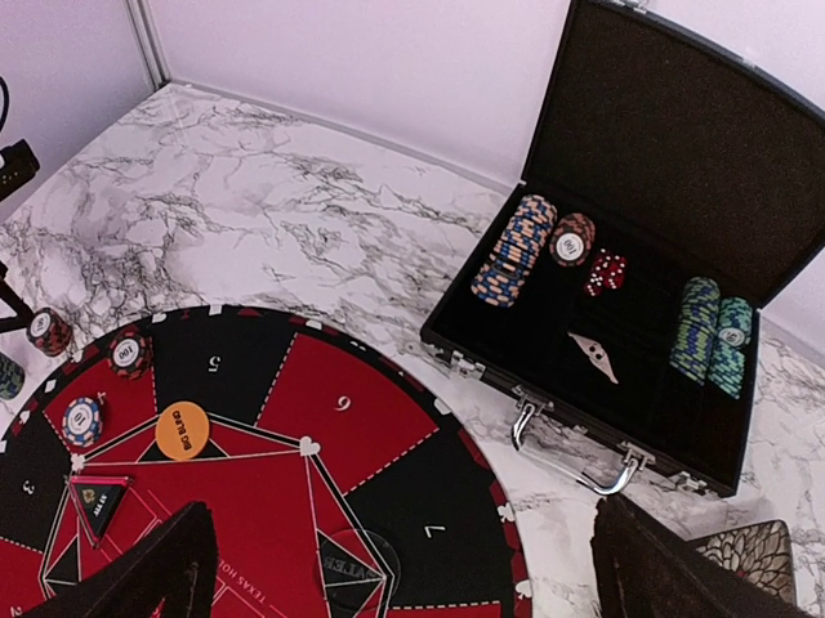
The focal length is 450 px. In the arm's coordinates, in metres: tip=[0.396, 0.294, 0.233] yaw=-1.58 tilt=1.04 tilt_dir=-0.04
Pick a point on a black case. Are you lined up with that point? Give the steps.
Black case: pixel (691, 157)
Going straight down, the gripper lands at: (392, 555)
Gap right in the picture ~ 0.258 m
Gap up in the picture ~ 0.270 m
Picture right, in the arm's axes = (cos(yaw), sin(yaw)) = (cos(-1.58), sin(-1.58)) = (-0.009, -1.000)
Picture up, in the arm's axes = (-sin(yaw), cos(yaw)) = (1.000, -0.009)
Move = gap right * picture right + gap up * picture up = 0.258 * (-0.009, -1.000) + 0.270 * (1.000, -0.009) = (0.268, -0.260) m
New position = tip + move = (0.396, 0.294) + (0.268, -0.260) = (0.664, 0.034) m
Length of the move = sqrt(0.268**2 + (-0.260)**2) = 0.373 m
Lined up (within 0.02 m)? 0.373 >= 0.02, so no
